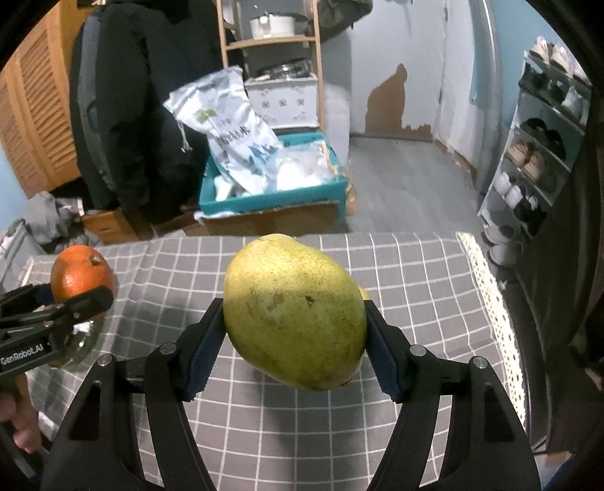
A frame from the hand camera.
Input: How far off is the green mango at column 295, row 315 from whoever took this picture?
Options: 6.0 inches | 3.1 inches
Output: 3.1 inches
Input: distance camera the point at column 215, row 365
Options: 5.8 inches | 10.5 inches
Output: 10.5 inches
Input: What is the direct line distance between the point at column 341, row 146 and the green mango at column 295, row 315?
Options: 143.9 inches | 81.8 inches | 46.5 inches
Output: 46.5 inches
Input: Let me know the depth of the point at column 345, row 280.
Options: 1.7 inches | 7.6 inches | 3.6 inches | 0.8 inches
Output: 3.6 inches
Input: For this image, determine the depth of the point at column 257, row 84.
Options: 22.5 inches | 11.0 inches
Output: 22.5 inches
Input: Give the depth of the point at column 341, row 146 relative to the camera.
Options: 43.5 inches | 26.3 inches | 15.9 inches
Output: 43.5 inches
